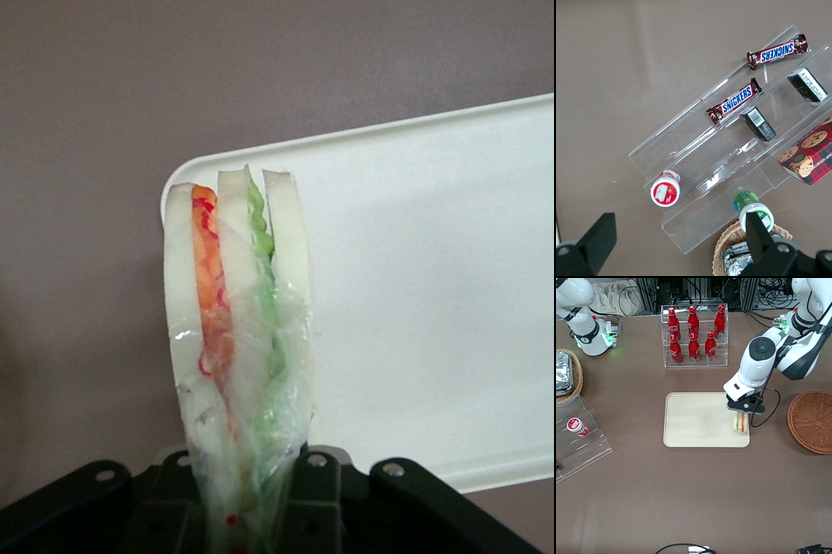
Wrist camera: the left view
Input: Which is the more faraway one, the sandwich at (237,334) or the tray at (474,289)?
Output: tray
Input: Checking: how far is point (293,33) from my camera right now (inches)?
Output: 11.6
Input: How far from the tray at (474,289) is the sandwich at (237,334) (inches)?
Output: 9.4
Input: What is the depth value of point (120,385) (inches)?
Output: 12.7
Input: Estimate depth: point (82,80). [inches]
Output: 11.8
